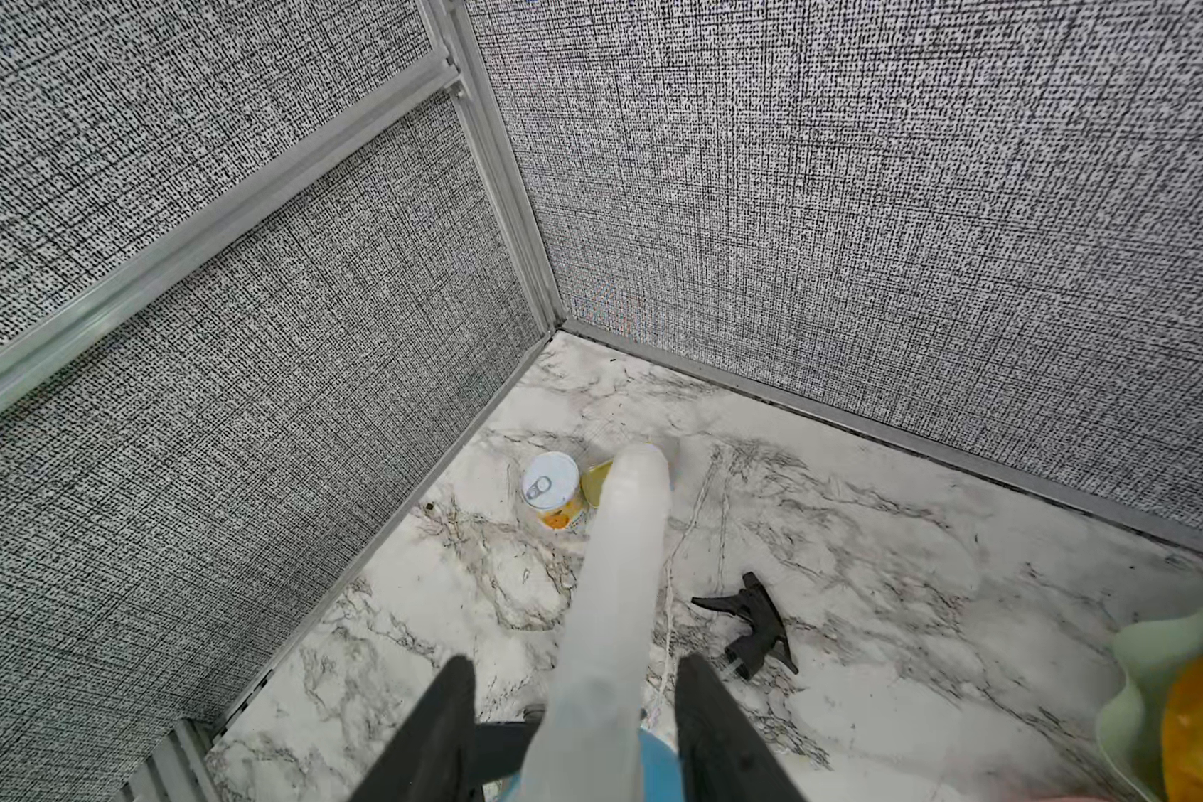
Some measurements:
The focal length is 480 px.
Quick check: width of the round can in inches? 2.7
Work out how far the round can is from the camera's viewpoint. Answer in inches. 22.6
